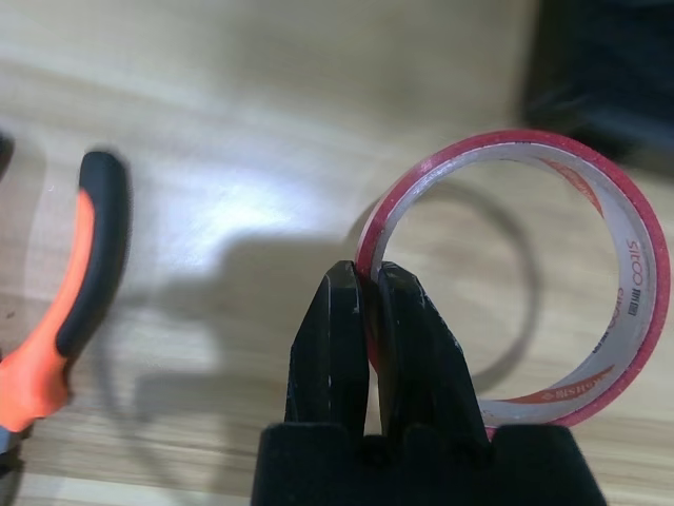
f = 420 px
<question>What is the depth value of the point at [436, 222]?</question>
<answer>6.7 inches.</answer>
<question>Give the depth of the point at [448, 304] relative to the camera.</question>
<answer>6.7 inches.</answer>
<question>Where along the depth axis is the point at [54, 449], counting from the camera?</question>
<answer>5.6 inches.</answer>
